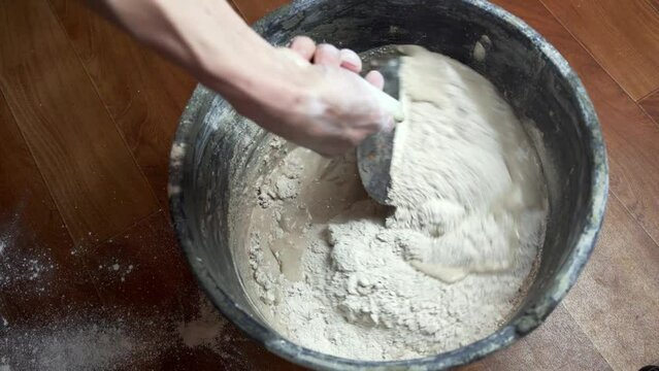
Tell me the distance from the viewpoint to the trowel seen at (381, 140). Maybe 0.864 m.
